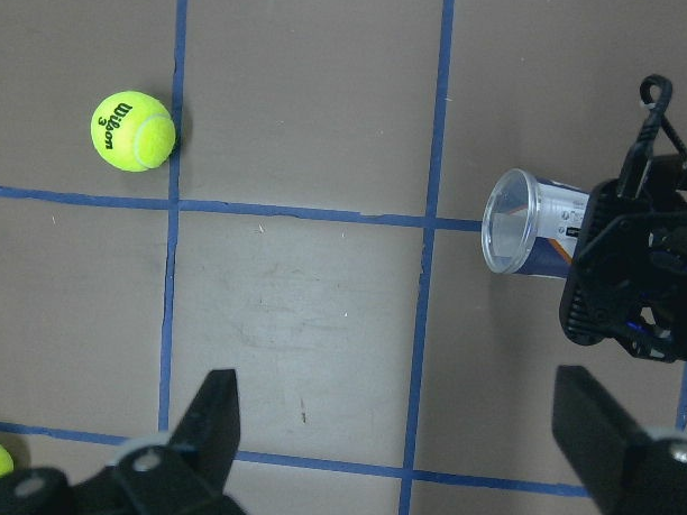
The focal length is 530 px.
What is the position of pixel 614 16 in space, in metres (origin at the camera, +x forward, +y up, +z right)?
(0.434, 0.204, 0.229)

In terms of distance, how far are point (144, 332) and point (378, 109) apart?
0.995 feet

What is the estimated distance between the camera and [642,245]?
0.260 meters

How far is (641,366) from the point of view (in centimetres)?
45.9

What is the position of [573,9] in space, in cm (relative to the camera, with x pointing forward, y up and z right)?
(43.7, 21.1, 19.5)

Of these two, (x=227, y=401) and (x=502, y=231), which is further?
(x=502, y=231)

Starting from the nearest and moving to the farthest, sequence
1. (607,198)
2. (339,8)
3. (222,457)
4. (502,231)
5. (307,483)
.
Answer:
(222,457) → (607,198) → (502,231) → (339,8) → (307,483)

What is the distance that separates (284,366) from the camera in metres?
0.495

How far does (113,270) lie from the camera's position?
0.504m

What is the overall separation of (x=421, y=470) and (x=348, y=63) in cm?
37.8

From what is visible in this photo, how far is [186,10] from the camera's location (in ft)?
1.552

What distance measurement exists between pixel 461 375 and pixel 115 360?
33.0 centimetres

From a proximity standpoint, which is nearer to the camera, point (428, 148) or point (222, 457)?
point (222, 457)

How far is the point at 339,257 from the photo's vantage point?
1.571ft

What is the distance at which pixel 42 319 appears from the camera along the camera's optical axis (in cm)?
51.6

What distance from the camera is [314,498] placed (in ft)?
1.652

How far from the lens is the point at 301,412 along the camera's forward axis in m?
0.497

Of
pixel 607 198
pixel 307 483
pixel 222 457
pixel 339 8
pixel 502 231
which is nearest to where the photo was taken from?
pixel 222 457

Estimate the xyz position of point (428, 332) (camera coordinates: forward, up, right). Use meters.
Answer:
(0.476, -0.068, 0.077)

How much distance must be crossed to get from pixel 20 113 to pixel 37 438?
12.46 inches

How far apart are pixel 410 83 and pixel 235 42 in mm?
161

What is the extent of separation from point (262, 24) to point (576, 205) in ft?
1.014
